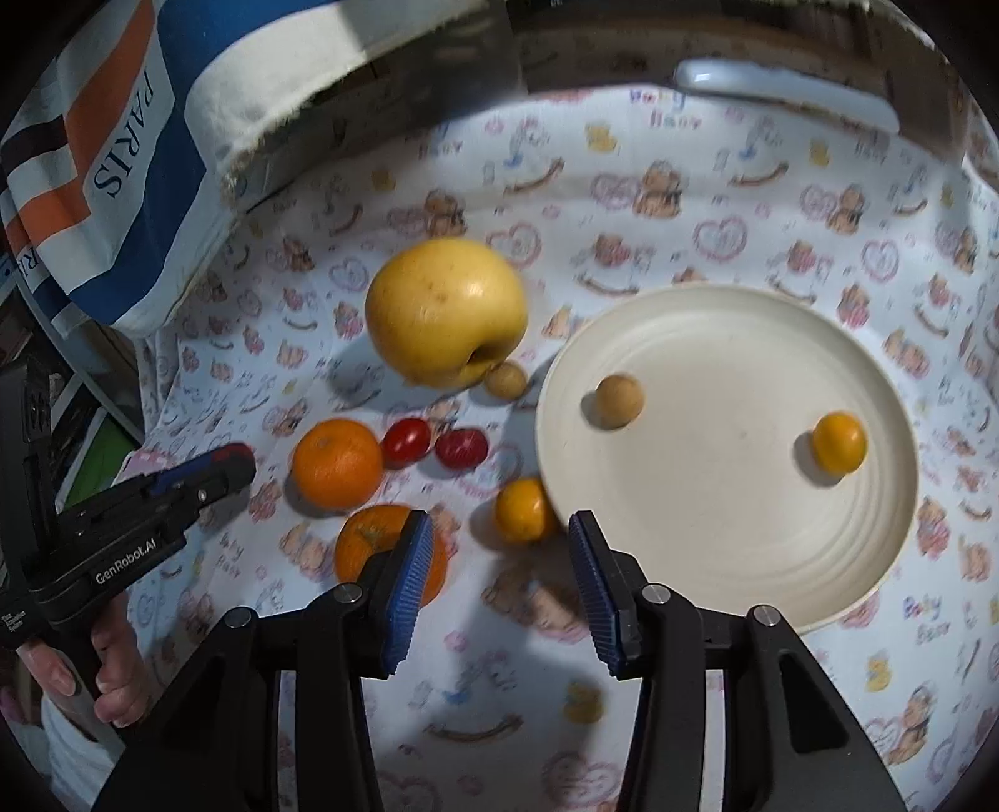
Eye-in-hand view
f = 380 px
the move from the cherry tomato at <407, 438> to the cream plate at <709, 489> in camera left/right, up/down, forward/back? -> 14.0 centimeters right; 2.1 centimeters down; 5.1 centimeters back
Is the cherry tomato at <407, 438> too wide for the fingers, given they open to 1.3 centimeters? Answer yes or no. -> yes
